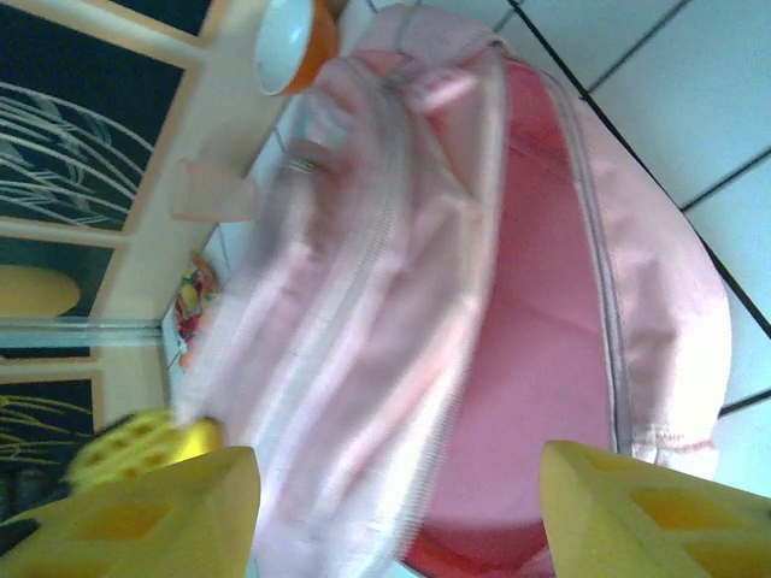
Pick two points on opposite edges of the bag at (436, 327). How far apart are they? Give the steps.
Real size ≈ 22.4 cm
Endpoints: (253, 250), (709, 443)
Size in the image = √((709 − 253)² + (443 − 250)²) = 495 px
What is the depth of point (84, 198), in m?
0.664
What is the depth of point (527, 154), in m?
0.306
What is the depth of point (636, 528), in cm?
6.0
